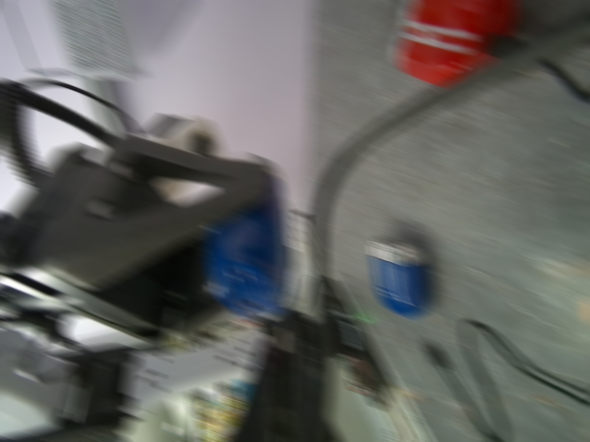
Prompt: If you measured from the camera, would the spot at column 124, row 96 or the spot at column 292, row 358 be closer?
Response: The spot at column 292, row 358

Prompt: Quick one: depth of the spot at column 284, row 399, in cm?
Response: About 7.4 centimetres

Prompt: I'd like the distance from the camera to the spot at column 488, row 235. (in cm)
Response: About 18.8 centimetres

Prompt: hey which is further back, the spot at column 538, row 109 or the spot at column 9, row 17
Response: The spot at column 9, row 17

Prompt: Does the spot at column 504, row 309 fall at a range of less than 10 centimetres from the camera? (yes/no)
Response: No

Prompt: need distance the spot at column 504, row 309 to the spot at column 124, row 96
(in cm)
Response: About 59.9 centimetres

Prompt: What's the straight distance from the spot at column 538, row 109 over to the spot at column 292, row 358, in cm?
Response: About 18.4 centimetres

